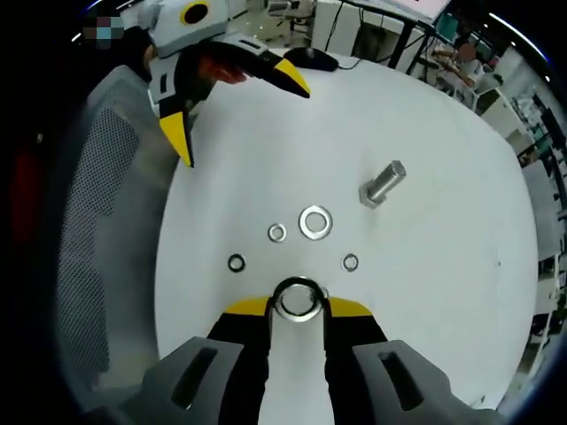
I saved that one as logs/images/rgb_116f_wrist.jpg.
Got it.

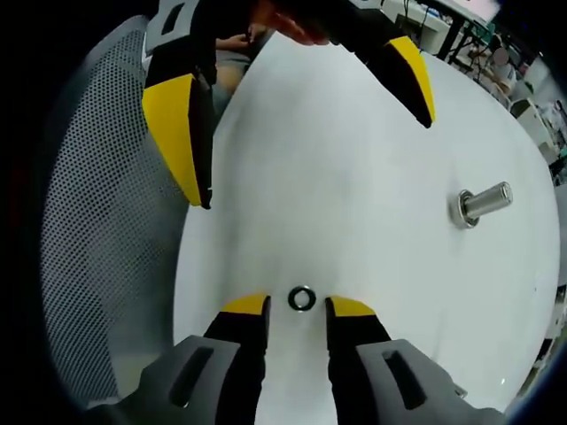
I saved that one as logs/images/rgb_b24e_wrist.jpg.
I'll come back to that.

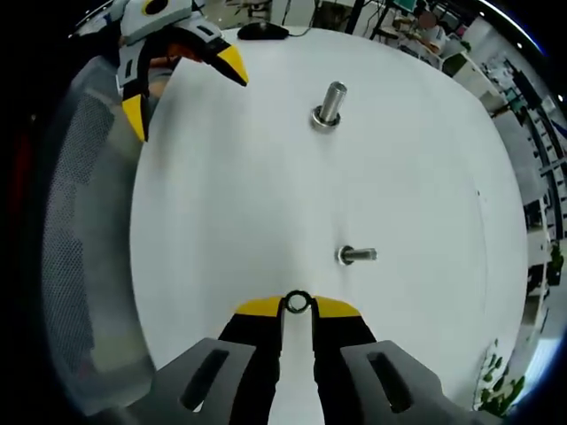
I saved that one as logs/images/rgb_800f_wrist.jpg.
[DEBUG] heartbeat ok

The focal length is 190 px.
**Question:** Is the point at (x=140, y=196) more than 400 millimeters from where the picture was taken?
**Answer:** no

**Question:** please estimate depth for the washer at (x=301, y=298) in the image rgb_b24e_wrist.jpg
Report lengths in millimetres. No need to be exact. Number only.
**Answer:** 121

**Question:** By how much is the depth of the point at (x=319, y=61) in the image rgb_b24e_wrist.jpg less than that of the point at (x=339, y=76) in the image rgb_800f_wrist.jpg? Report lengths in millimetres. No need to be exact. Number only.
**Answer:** 68

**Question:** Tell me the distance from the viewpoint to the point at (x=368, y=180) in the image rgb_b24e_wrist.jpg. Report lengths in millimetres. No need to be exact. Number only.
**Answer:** 138

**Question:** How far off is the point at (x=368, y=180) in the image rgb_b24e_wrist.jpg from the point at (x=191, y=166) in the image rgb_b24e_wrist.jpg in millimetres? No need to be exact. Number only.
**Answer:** 127

